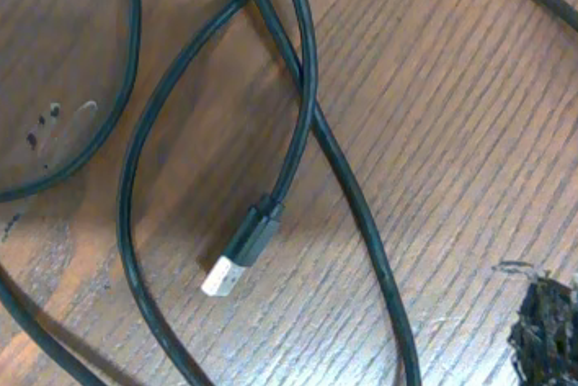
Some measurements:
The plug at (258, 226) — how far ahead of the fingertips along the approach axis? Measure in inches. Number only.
2.5
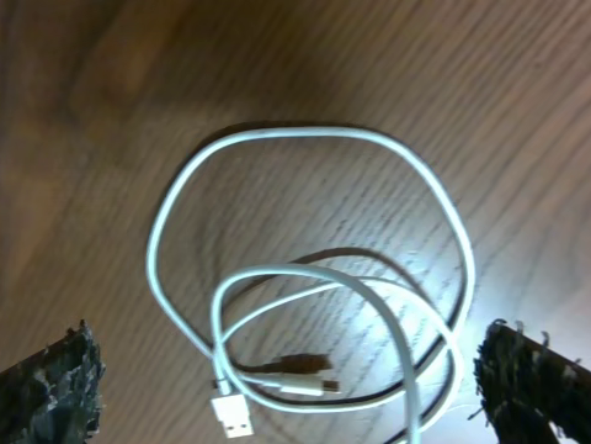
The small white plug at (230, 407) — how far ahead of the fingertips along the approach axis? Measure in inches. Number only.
2.0
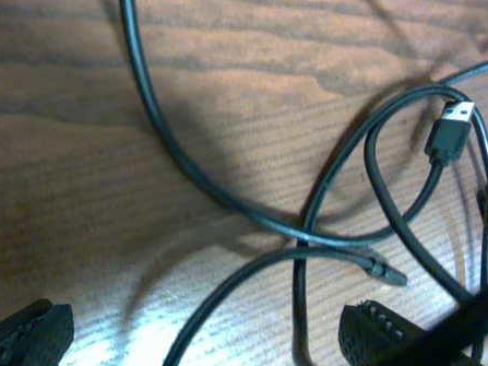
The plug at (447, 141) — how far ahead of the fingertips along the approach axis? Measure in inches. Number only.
3.6
